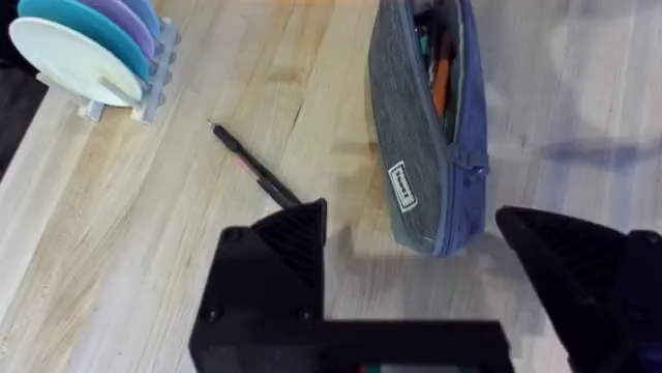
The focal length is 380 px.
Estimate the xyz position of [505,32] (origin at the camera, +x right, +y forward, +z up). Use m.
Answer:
(0.172, 0.365, 0.153)

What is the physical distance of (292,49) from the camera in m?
0.40

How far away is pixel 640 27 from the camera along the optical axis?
0.34m

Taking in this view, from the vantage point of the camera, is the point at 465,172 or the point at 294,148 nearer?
the point at 465,172

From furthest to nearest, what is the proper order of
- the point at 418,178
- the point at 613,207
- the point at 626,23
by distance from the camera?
the point at 626,23, the point at 613,207, the point at 418,178

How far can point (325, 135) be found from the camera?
1.209 feet

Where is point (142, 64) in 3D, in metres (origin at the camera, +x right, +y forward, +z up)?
(-0.185, 0.375, 0.125)

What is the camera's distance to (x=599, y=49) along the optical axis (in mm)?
343

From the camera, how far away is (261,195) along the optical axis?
0.36 meters

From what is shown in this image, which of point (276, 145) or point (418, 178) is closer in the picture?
point (418, 178)

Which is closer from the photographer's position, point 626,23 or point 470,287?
point 470,287

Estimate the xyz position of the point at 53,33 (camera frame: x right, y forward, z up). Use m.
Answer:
(-0.237, 0.325, 0.135)

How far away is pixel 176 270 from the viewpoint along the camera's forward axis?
0.36 metres

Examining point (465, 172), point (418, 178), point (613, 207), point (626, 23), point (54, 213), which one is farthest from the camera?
point (54, 213)

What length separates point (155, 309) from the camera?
0.35 meters

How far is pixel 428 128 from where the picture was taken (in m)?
0.25

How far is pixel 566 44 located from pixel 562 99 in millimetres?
58

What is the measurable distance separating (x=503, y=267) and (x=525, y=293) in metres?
0.03

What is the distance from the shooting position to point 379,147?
0.35 metres

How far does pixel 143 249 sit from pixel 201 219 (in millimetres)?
65

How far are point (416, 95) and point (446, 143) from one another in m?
0.04

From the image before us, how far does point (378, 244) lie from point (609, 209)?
189 mm

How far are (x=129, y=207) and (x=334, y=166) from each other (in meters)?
0.21
